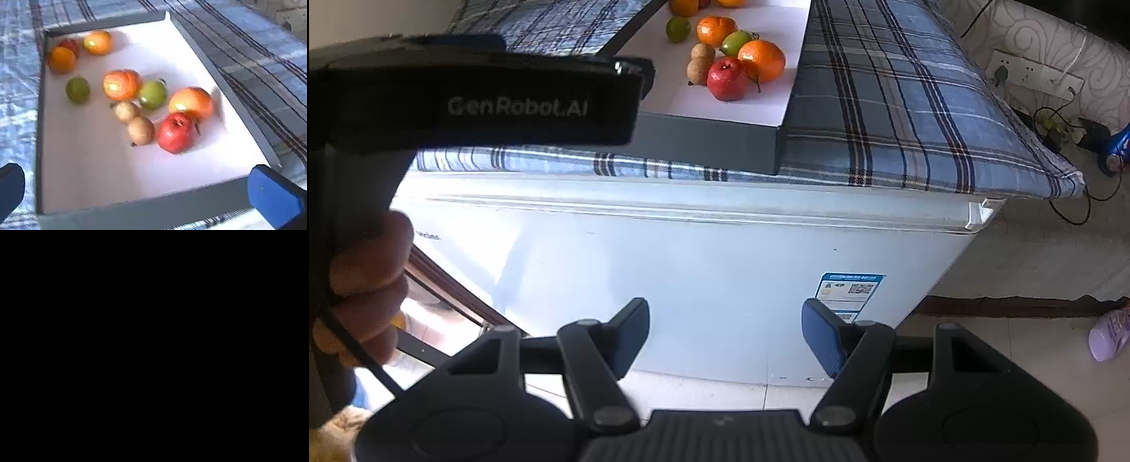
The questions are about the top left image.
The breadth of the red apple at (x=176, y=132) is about 3 centimetres.
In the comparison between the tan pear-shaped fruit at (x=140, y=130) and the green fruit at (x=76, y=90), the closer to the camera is the tan pear-shaped fruit.
